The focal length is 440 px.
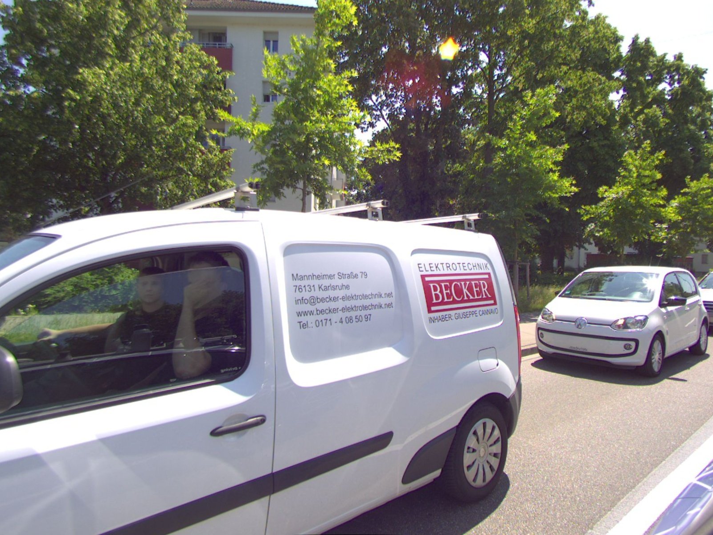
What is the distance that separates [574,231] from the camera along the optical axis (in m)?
24.7

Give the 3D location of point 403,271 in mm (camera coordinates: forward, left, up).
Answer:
(2560, -270, -20)

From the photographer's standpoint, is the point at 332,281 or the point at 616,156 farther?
the point at 616,156

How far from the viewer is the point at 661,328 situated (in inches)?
237

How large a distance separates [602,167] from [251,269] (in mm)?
26235

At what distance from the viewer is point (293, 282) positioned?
81.1 inches

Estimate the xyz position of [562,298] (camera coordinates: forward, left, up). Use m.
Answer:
(7.09, -3.27, -0.47)

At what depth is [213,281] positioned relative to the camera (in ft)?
6.44

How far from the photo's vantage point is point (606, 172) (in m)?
23.6

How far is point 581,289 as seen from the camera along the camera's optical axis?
833 cm

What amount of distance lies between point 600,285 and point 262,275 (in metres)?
7.84

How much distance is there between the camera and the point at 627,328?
5.94 m

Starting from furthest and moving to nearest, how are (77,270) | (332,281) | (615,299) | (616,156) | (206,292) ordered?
(616,156), (615,299), (332,281), (206,292), (77,270)

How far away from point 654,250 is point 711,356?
2885 centimetres

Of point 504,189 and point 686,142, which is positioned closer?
point 504,189

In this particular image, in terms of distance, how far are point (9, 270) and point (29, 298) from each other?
0.33 feet

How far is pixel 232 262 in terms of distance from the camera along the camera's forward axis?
2058mm

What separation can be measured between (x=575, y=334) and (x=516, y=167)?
775 centimetres

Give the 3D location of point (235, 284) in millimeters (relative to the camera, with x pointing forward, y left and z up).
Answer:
(2002, 550, -74)

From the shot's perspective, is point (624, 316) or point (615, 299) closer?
point (624, 316)

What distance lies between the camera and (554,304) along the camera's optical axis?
22.7ft

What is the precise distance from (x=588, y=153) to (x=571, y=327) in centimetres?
2063

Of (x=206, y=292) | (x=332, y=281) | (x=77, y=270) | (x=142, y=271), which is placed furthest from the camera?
(x=332, y=281)
